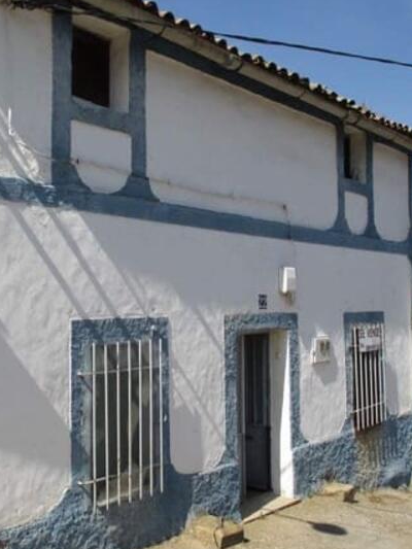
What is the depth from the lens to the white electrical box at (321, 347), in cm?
863.3
